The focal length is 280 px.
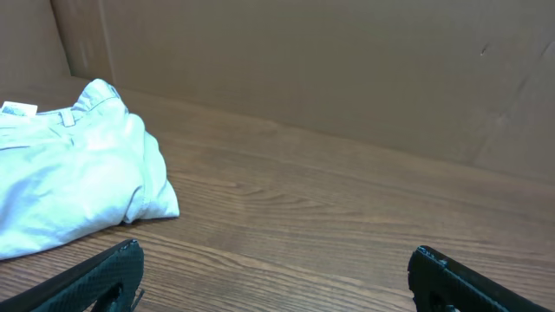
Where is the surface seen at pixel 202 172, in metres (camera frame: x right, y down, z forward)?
(-0.110, 0.023, 0.411)

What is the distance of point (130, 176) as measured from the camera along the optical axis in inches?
11.64

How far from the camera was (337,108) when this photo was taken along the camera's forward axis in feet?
1.92

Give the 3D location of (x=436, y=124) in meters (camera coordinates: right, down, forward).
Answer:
(0.325, -0.067, 0.574)

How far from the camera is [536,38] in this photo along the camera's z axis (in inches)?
18.75

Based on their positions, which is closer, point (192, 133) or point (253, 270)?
point (253, 270)

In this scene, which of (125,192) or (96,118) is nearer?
(125,192)

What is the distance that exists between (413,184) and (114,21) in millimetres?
652

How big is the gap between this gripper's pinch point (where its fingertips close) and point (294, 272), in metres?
0.21

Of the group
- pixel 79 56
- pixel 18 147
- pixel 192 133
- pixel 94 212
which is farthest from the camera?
pixel 79 56

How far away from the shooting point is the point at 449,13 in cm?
47.2

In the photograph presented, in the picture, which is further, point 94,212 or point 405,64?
point 405,64

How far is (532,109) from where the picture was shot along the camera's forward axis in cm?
53.6

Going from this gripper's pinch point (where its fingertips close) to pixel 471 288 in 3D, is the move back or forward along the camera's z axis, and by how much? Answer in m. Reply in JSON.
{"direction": "back", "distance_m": 0.029}

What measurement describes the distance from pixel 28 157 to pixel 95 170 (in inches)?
2.44

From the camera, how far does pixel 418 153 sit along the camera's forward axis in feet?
2.01

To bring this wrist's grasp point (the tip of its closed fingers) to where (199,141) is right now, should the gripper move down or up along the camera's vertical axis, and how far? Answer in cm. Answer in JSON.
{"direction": "up", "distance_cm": 6.0}

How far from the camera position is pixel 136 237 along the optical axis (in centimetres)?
29.1

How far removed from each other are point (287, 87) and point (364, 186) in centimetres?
25.4

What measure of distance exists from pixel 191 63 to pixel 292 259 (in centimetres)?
45.2

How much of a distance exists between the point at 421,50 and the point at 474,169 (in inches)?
11.29

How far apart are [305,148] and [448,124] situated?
0.992ft

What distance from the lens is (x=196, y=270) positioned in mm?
272

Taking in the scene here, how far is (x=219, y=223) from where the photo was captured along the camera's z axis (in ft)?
1.09

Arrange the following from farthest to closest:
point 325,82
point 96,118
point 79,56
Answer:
point 79,56 → point 325,82 → point 96,118

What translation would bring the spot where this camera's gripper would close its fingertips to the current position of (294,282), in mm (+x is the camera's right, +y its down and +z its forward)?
(17, 92, 185)

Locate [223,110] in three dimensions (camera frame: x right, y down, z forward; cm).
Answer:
(-12.1, -10.2, 62.1)
